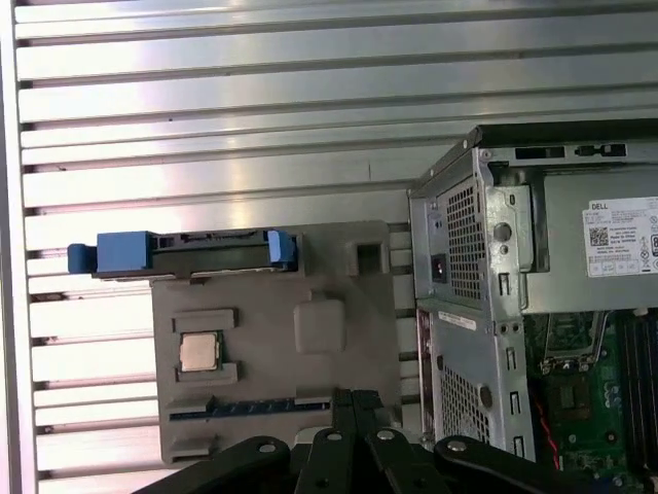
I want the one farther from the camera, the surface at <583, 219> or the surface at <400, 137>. the surface at <400, 137>
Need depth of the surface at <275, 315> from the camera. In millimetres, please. 368 mm
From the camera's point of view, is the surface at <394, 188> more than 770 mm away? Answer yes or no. no
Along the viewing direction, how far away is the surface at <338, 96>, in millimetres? 386 mm
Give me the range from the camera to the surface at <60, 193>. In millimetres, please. 377 mm
